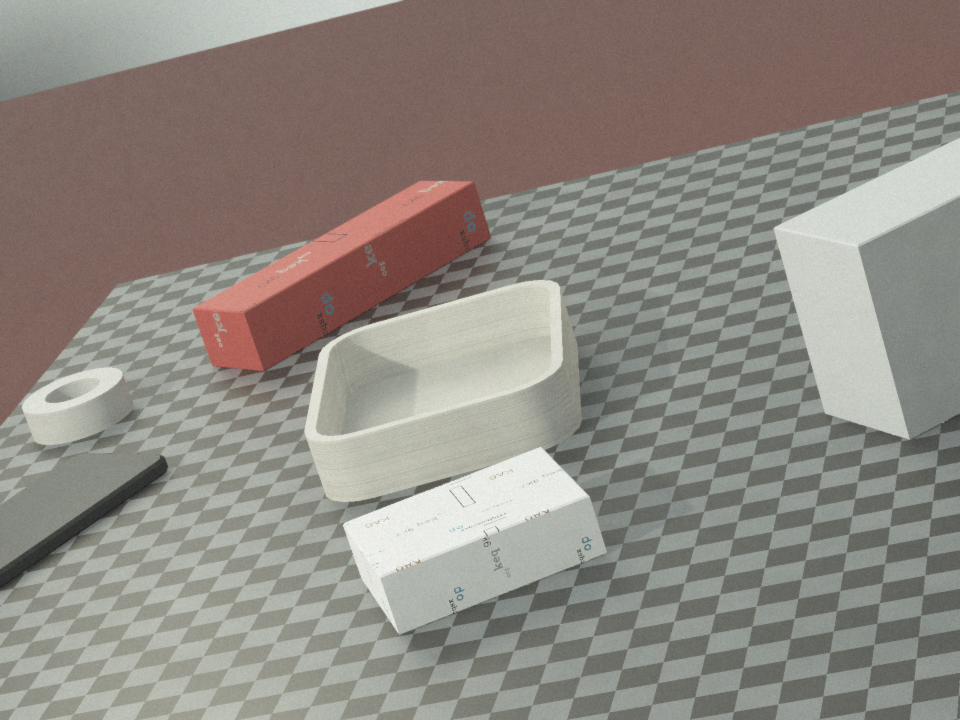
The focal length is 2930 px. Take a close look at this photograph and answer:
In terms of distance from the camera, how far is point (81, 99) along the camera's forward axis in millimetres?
6306

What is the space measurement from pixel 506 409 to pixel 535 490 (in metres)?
0.118

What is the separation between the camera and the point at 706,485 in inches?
50.46

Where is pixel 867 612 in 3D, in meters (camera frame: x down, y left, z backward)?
(0.097, -0.148, -1.121)

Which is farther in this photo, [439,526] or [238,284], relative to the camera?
[238,284]

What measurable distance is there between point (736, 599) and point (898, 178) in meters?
0.235

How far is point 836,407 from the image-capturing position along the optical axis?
1.304 meters

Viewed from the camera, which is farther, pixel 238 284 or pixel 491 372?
pixel 238 284

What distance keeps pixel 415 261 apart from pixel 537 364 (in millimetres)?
216

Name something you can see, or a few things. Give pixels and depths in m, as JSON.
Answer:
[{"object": "tray", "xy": [442, 376], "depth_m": 1.508}]

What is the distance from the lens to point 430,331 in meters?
1.521

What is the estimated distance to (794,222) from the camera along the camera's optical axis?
128.4 cm

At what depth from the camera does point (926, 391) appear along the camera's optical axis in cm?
126.1

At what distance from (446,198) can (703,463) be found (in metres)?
0.427

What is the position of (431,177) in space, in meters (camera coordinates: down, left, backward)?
(-0.306, 0.081, -4.899)

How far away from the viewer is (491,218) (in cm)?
175.5

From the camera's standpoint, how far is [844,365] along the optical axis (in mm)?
1283

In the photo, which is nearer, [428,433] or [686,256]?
[428,433]
